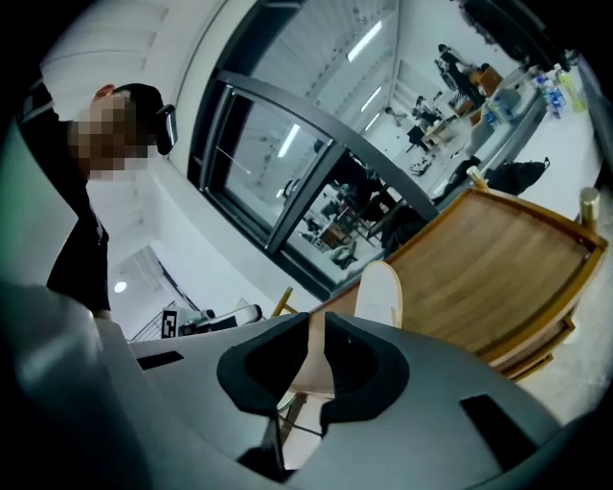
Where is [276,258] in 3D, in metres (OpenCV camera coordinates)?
(-0.274, 0.126, 1.075)

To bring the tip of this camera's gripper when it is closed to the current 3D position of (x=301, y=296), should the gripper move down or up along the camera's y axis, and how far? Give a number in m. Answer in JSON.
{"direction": "down", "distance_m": 0.337}

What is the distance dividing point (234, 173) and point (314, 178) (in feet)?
2.56

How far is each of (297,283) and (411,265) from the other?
882 millimetres

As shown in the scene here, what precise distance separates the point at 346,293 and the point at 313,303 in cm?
64.4

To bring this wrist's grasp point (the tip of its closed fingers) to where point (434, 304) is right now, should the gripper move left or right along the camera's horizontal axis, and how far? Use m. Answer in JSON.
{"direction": "right", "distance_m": 0.193}

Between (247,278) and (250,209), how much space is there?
2.002 feet

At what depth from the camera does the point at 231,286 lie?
1026 mm

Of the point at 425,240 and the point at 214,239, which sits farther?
the point at 214,239

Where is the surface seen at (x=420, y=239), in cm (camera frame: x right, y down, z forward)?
(25.0, -0.6, 29.1)

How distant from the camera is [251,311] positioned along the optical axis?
194mm

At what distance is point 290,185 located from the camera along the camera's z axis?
80.3cm

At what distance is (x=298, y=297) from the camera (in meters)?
0.99

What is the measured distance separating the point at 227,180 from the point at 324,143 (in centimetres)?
94.8

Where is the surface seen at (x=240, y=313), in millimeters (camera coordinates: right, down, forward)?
(-106, 105, 188)

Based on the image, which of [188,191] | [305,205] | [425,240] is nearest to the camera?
[425,240]

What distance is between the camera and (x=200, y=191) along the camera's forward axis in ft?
3.38

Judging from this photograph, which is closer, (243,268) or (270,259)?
(243,268)

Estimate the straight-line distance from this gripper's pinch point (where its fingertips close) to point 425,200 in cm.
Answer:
68.2

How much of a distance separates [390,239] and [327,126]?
604 mm

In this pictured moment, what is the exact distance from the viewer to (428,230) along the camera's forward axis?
0.905ft

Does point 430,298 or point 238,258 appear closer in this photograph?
point 430,298

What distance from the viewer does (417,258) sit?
0.27 meters

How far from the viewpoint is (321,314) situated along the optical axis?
47.6 cm

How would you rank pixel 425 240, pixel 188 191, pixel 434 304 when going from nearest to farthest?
pixel 434 304
pixel 425 240
pixel 188 191

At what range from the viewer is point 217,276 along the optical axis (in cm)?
104.4

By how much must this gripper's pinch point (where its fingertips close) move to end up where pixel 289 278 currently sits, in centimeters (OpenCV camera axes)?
(-16.1, 21.9, 93.5)
